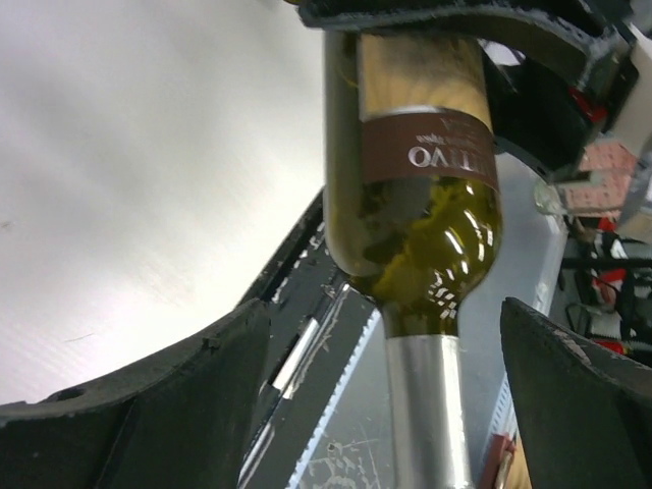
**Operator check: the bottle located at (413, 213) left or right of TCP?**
right

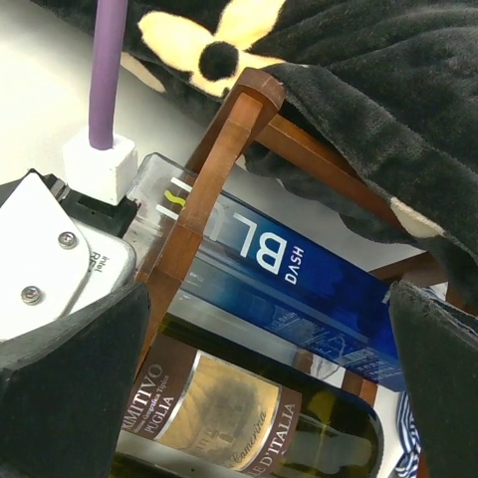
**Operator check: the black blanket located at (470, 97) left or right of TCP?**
right

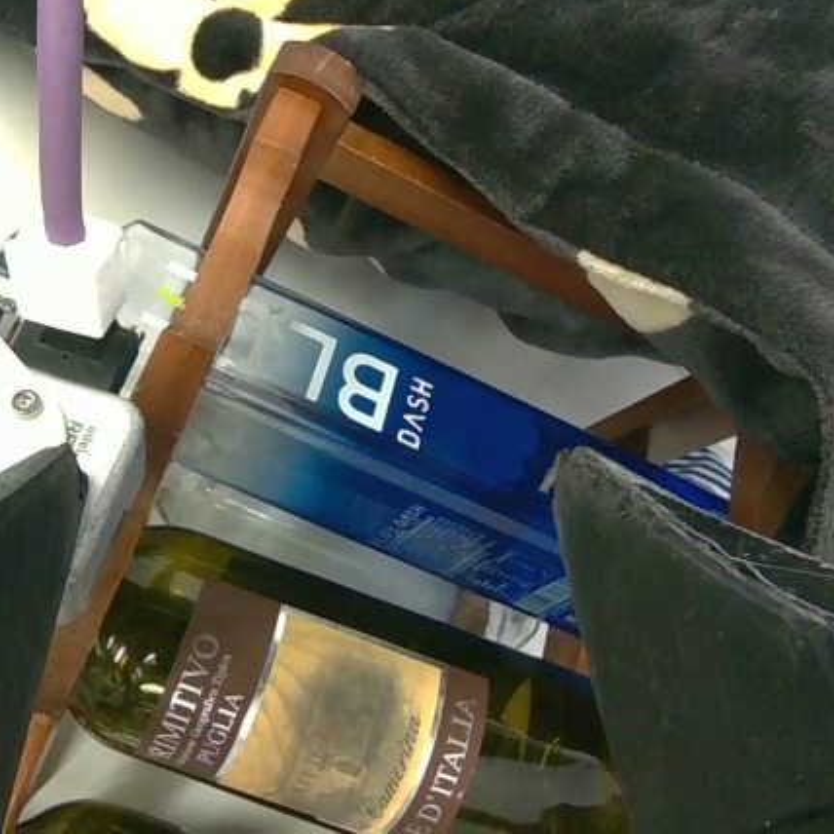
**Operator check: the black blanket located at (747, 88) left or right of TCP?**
right

